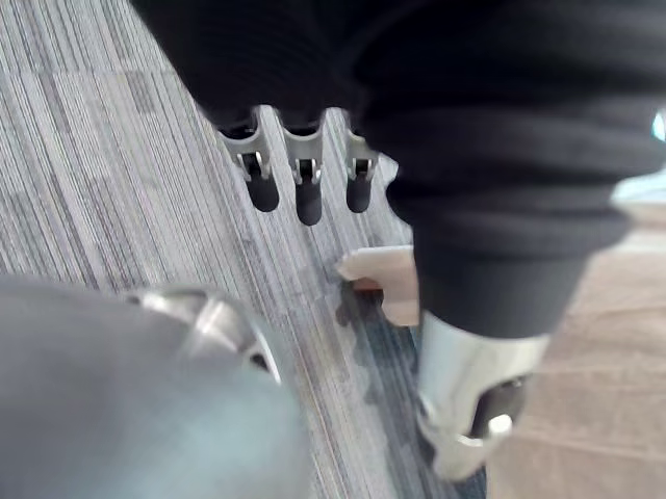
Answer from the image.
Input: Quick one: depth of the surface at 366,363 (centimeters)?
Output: 64.8 centimeters
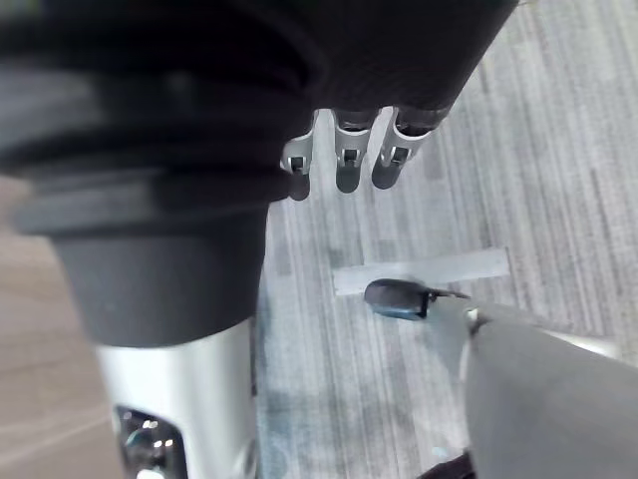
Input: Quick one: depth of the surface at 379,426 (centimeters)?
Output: 54.0 centimeters
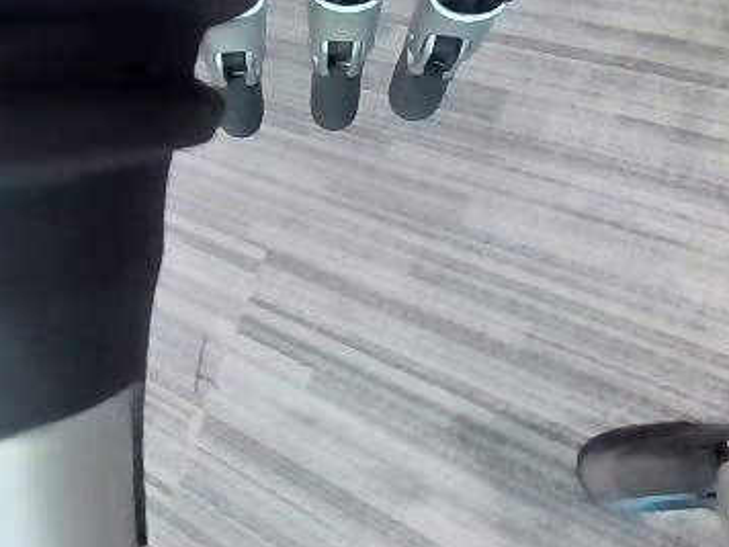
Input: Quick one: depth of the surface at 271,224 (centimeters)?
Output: 68.1 centimeters
